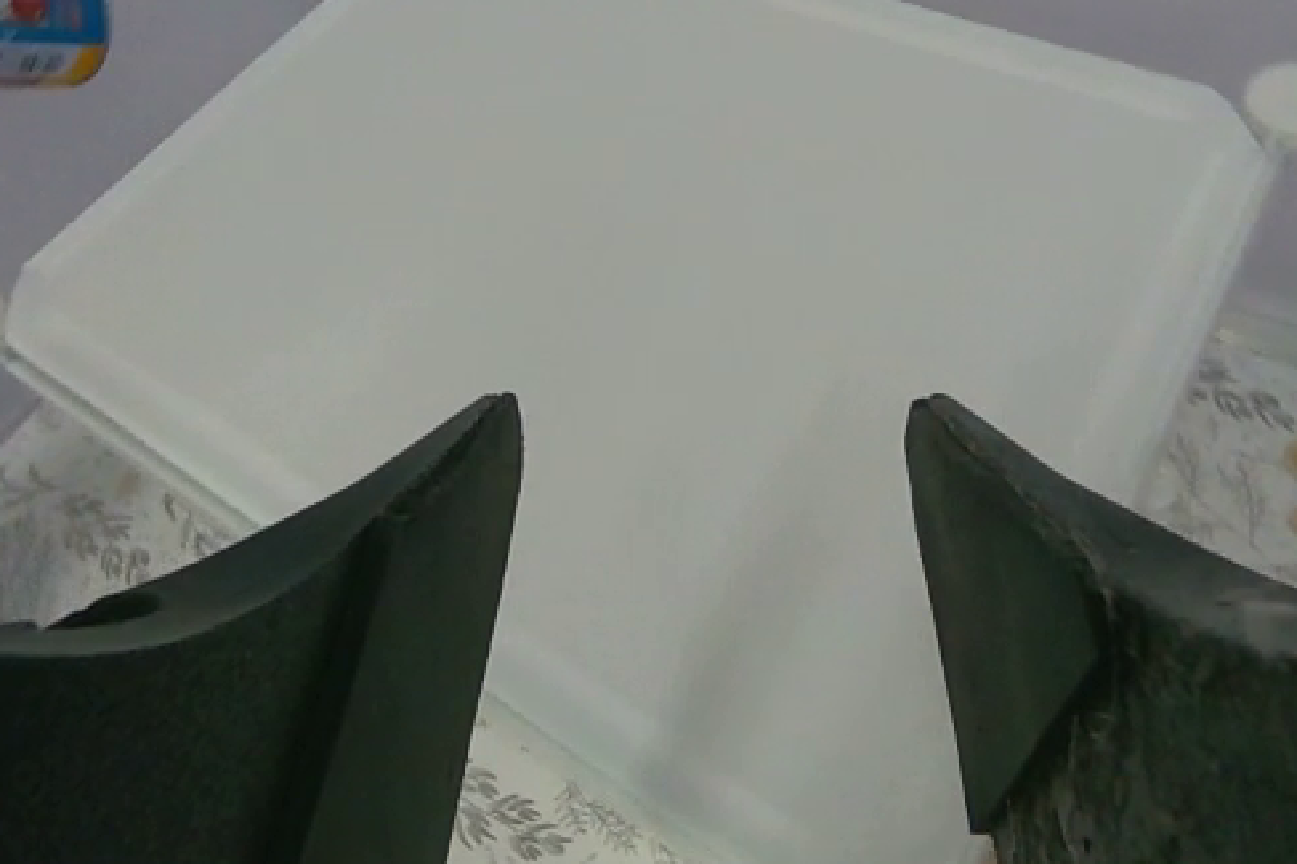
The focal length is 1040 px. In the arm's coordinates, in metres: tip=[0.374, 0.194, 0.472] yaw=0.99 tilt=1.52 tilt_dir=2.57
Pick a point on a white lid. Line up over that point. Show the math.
White lid: at (700, 200)
Spot straight below the gripper: (810, 702)
Error right in the picture ≈ -0.031 m
Error up in the picture ≈ 0.175 m
Picture right, in the arm's axes = (cos(yaw), sin(yaw)) = (cos(0.99), sin(0.99)) = (0.549, 0.836)
Picture up, in the arm's axes = (-sin(yaw), cos(yaw)) = (-0.836, 0.549)
Move = error right × picture right + error up × picture up = -0.031 × (0.549, 0.836) + 0.175 × (-0.836, 0.549) = (-0.163, 0.070) m
Goal = tip + move = (0.374, 0.194) + (-0.163, 0.070) = (0.211, 0.264) m
Distance to move = √((-0.163)² + 0.070²) = 0.177 m
Lined up to begin with (within 0.02 m)? 0.177 ≥ 0.02, so no
